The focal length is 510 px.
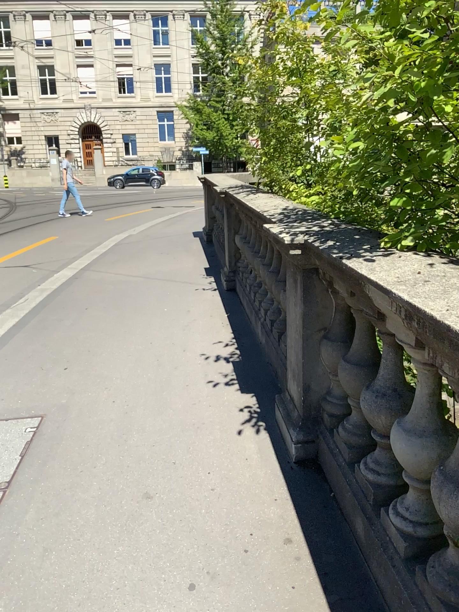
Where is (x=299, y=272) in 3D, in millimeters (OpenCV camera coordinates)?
(311, -144, 2324)

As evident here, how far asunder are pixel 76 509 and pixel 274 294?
1.78m

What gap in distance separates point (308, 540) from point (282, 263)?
1342mm

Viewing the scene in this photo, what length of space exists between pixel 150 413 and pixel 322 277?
1.32 meters

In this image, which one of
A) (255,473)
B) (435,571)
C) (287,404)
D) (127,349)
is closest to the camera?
(435,571)

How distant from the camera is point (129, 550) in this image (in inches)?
74.4

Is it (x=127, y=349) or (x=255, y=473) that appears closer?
(x=255, y=473)

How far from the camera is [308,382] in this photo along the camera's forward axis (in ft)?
7.81

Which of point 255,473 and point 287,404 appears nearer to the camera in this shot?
point 255,473

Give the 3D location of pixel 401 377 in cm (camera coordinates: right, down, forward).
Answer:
(58, 25, 173)

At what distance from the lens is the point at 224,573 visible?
1.76 metres

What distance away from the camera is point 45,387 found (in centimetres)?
333

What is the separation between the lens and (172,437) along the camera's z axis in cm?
264

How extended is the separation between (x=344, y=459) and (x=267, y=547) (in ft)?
1.48

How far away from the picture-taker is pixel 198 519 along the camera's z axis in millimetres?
2035

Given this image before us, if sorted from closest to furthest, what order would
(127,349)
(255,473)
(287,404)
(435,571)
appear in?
(435,571) < (255,473) < (287,404) < (127,349)

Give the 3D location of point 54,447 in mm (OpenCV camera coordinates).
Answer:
(-900, 732, 2623)

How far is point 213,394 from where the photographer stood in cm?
313

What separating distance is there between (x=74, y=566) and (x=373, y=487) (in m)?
1.10

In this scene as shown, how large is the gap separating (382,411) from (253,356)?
203cm

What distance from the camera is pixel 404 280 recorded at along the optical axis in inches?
52.7

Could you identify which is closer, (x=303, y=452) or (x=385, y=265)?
(x=385, y=265)

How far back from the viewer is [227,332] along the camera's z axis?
426 cm
